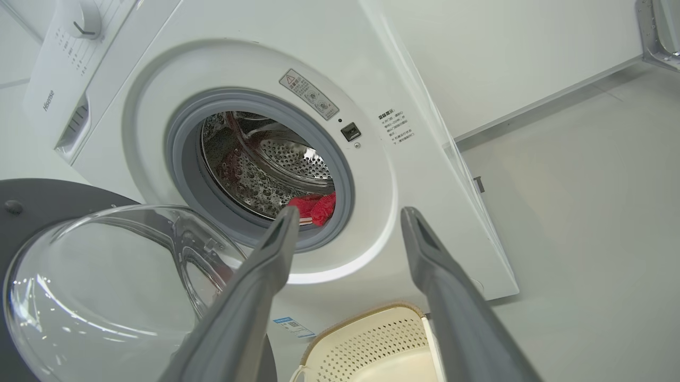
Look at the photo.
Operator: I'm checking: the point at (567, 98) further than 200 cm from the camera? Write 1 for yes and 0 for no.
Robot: 0
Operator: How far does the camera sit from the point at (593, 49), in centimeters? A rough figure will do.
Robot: Roughly 65 cm
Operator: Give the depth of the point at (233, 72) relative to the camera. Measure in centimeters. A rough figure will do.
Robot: Roughly 33 cm
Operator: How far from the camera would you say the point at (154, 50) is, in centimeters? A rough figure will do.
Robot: Roughly 30 cm
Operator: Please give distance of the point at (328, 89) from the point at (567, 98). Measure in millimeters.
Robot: Roughly 898 mm
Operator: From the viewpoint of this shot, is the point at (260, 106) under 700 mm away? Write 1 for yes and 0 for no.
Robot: 1
